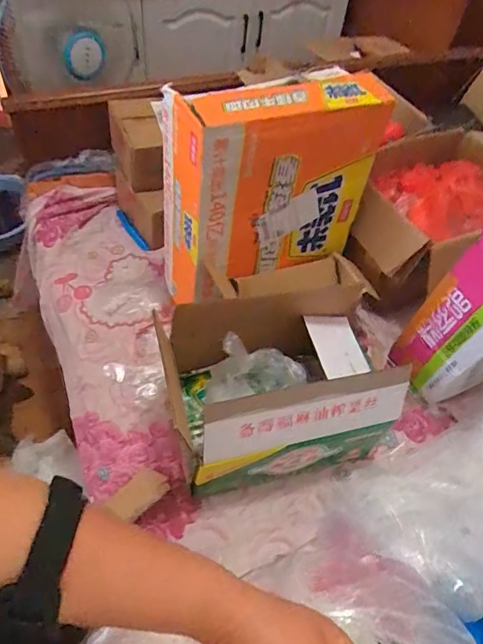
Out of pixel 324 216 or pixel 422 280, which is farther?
pixel 422 280

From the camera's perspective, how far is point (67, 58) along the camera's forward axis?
4.484 ft

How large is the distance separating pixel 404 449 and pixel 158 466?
449mm

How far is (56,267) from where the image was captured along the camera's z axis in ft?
3.577

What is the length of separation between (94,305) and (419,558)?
74.5 cm

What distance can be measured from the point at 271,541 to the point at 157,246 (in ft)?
2.150

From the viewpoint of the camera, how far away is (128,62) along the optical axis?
1.832m

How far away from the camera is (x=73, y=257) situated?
3.618ft

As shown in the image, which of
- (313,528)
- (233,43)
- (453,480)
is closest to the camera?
(453,480)

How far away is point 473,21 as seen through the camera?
1536mm

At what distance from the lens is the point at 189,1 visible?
1748mm

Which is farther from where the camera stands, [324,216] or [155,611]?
[324,216]

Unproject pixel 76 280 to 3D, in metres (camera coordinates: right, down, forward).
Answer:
(-0.357, -0.091, 1.054)

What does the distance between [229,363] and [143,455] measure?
8.58 inches

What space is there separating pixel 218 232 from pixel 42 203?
52.3cm

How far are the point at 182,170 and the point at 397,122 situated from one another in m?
0.599

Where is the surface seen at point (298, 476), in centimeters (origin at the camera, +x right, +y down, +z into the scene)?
(10.0, 27.3, 85.8)

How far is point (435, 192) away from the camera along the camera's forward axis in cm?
103.0

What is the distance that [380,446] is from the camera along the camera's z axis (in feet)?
3.001

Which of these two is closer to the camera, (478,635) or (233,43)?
(478,635)

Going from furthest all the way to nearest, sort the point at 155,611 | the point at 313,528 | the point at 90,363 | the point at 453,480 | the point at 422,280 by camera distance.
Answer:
the point at 422,280 > the point at 90,363 > the point at 313,528 > the point at 453,480 > the point at 155,611

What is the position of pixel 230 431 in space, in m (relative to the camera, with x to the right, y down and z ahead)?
(-0.015, 0.150, 0.665)

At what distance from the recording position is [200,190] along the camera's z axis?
0.765 metres
